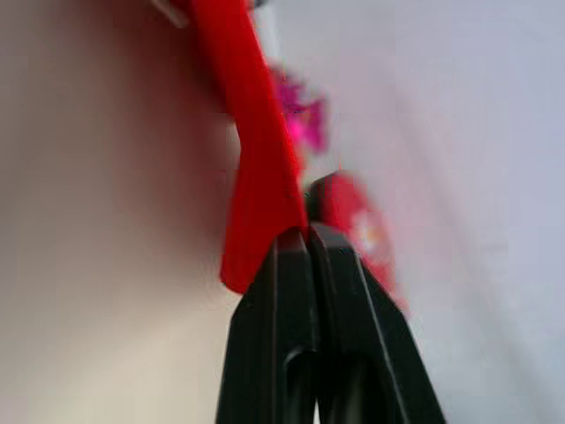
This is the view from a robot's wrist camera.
Input: how far pixel column 302, row 290 from pixel column 327, row 243
I need it in metres.
Output: 0.014
Input: how far pixel column 305, row 290 from pixel column 377, row 307
I need it in metres.
Output: 0.014
Input: how far pixel column 337, row 303 from pixel column 333, row 274
I need it in metres.
Output: 0.007
Input: Could you estimate how far pixel column 327, row 243 is from the camera in metres?
Output: 0.075
Input: Taking 0.1 m as the threshold, is pixel column 337, row 303 beyond it from the camera? Return a boolean.
Output: False
Input: What's the camera depth reading for pixel column 325, row 285 in metres?
Output: 0.066
